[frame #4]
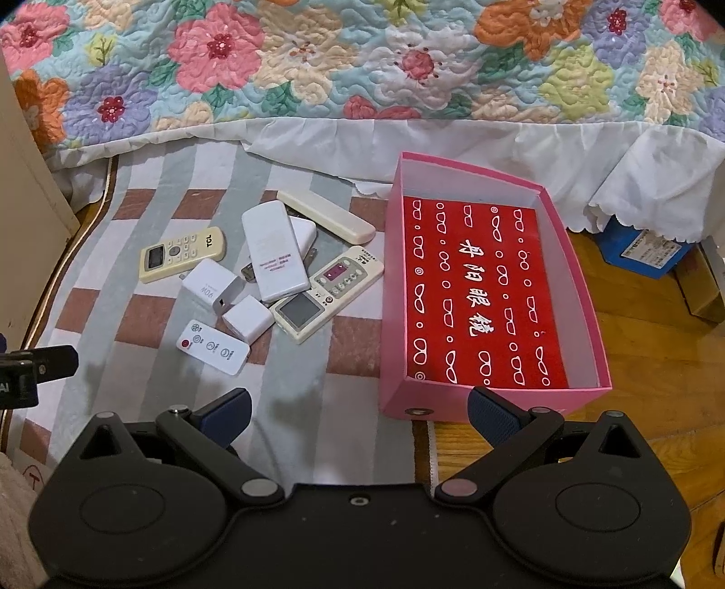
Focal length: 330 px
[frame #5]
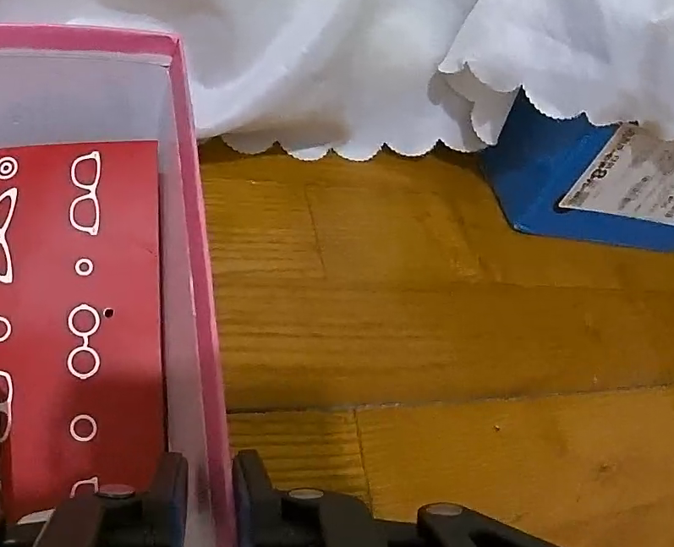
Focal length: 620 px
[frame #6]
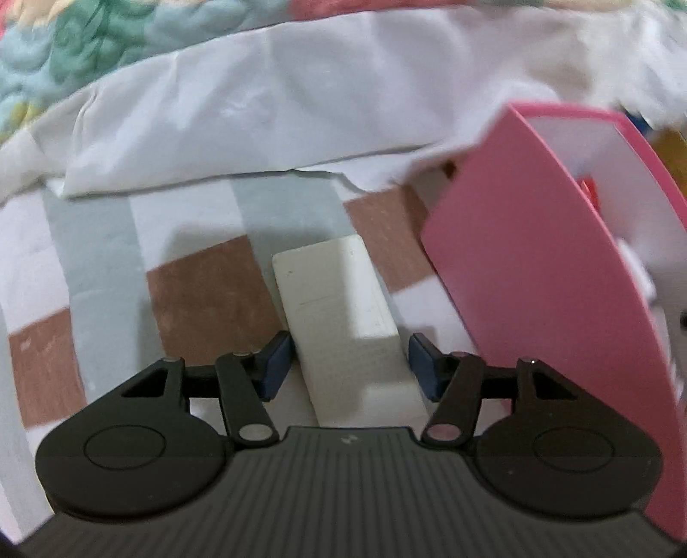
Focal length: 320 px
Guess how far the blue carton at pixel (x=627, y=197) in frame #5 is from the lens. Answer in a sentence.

Looking through the camera, the blue carton at pixel (x=627, y=197) in frame #5 is about 0.380 m away.

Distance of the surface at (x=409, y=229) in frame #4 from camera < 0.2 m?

no

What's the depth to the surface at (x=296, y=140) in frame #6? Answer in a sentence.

The photo places the surface at (x=296, y=140) in frame #6 at a depth of 0.184 m.

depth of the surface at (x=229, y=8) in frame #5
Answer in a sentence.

The surface at (x=229, y=8) in frame #5 sits 0.276 m from the camera.

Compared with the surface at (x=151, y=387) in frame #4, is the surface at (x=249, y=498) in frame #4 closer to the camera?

yes

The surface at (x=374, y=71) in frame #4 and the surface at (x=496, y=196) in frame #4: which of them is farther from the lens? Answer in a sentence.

Of the surface at (x=374, y=71) in frame #4 and the surface at (x=496, y=196) in frame #4, the one with the larger depth is the surface at (x=496, y=196) in frame #4.

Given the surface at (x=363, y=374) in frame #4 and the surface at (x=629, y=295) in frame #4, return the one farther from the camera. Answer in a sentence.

In terms of distance to the camera, between the surface at (x=363, y=374) in frame #4 and the surface at (x=629, y=295) in frame #4 the larger belongs to the surface at (x=629, y=295) in frame #4.

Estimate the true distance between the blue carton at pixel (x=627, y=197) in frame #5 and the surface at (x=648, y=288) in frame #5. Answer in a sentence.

Going straight from the blue carton at pixel (x=627, y=197) in frame #5 to the surface at (x=648, y=288) in frame #5 covers 0.072 m.

